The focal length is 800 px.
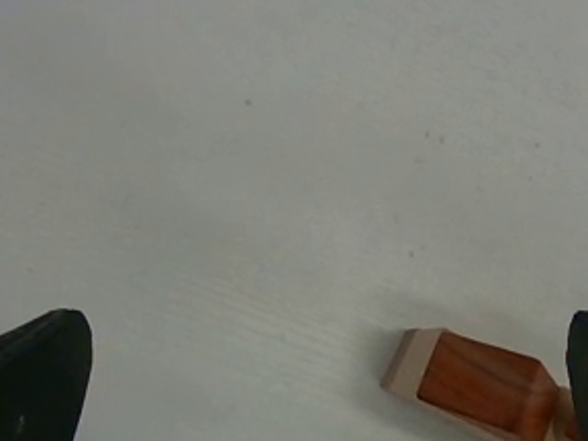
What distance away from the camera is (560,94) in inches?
16.06

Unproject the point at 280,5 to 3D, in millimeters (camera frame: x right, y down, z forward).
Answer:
(-6, -101, 379)

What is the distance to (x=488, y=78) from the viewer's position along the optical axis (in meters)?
0.40

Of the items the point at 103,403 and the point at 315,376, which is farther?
the point at 315,376

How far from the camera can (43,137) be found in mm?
343

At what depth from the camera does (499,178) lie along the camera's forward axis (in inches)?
15.39

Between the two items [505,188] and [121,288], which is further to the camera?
[505,188]

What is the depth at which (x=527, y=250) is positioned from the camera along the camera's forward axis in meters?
0.39

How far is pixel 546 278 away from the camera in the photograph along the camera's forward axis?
389mm

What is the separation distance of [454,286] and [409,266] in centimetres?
2.5

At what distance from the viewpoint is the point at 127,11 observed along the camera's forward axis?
361mm

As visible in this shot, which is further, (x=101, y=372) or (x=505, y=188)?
(x=505, y=188)

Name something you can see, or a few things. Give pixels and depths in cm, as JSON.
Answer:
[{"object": "blocks", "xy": [484, 393], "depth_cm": 30.6}]

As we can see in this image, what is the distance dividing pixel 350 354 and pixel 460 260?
72 millimetres

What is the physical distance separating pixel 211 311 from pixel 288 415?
0.06 metres

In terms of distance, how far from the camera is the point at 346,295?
36.2 cm

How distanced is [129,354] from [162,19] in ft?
0.49

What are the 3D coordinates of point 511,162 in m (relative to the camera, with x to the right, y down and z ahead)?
(0.110, -0.029, 0.395)
